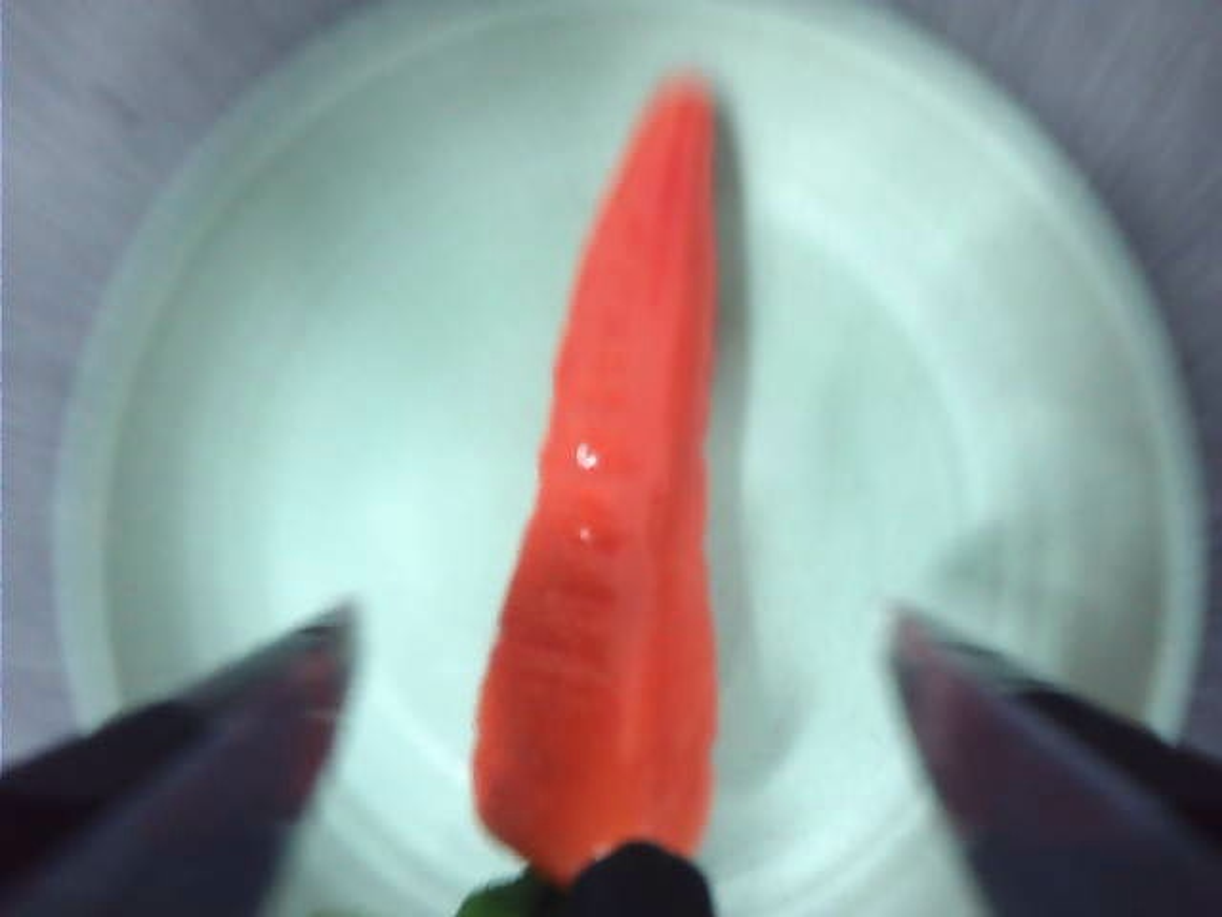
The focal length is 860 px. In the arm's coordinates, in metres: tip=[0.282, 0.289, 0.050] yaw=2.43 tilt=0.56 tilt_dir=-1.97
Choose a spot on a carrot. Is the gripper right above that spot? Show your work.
Carrot: pixel (611, 537)
Where the gripper would land: (625, 622)
Offset right in the image ≈ -0.002 m
Offset up in the image ≈ 0.013 m
Image right, in the arm's axes = (cos(yaw), sin(yaw)) = (cos(2.43), sin(2.43)) = (-0.757, 0.653)
Image up, in the arm's axes = (-sin(yaw), cos(yaw)) = (-0.653, -0.757)
Move = offset right × image right + offset up × image up = -0.002 × (-0.757, 0.653) + 0.013 × (-0.653, -0.757) = (-0.007, -0.011) m
Goal = tip + move = (0.282, 0.289) + (-0.007, -0.011) = (0.275, 0.278) m
Distance to move = √((-0.007)² + (-0.011)²) = 0.013 m
Lined up (within 0.02 m)? 0.013 < 0.02, so yes
